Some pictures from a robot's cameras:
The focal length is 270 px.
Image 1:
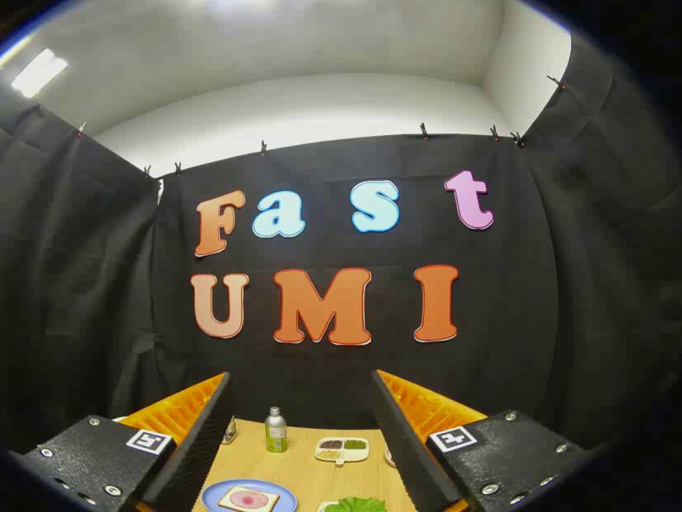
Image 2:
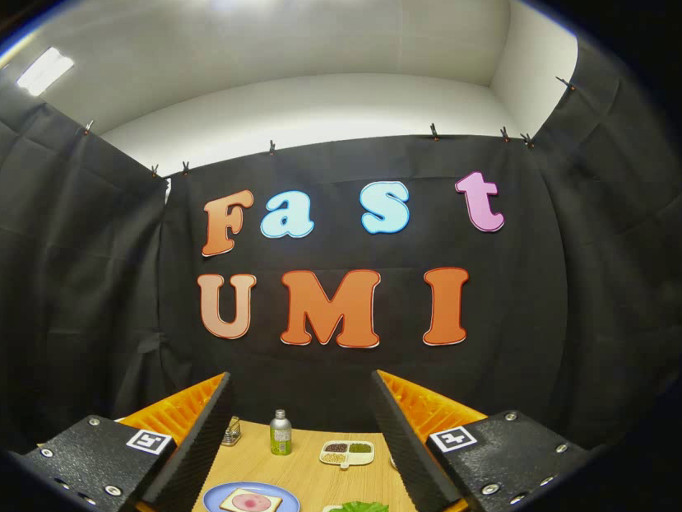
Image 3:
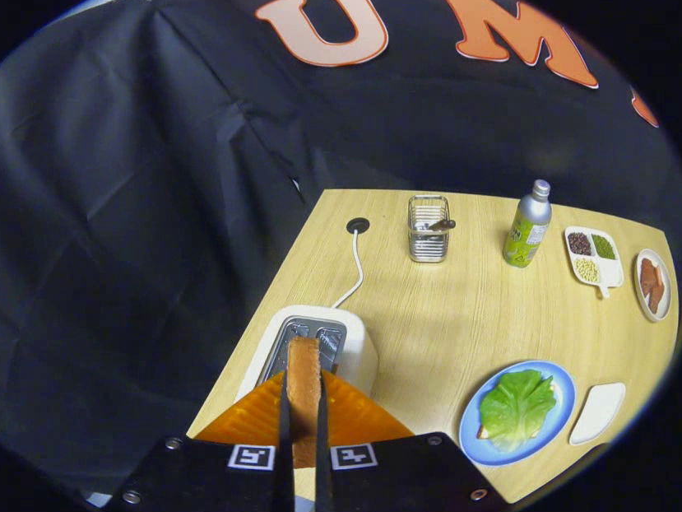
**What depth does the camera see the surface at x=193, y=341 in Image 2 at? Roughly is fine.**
1077 mm.

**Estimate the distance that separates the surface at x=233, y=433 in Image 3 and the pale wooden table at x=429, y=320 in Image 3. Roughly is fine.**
421 mm.

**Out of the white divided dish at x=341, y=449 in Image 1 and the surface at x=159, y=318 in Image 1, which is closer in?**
The white divided dish at x=341, y=449 in Image 1.

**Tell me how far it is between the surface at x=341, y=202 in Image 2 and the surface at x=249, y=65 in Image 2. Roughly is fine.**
2009 mm.

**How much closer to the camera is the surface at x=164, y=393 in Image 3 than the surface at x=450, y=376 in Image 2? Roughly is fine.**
216 mm.

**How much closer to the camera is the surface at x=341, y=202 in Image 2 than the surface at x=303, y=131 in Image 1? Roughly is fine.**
707 mm.

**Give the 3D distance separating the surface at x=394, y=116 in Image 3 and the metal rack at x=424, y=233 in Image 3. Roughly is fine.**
415 mm.

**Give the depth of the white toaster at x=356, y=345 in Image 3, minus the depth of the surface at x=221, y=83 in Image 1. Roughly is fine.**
-1633 mm.

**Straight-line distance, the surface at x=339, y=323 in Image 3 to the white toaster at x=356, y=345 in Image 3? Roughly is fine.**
37 mm.

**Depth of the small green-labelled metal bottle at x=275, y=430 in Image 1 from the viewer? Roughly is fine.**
604 mm.

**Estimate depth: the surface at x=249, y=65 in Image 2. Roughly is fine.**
1741 mm.

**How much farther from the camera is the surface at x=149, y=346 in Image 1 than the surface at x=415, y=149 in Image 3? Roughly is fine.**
339 mm.

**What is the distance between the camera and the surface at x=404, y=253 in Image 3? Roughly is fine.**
557 mm.

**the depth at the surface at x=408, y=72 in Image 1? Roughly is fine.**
1937 mm.

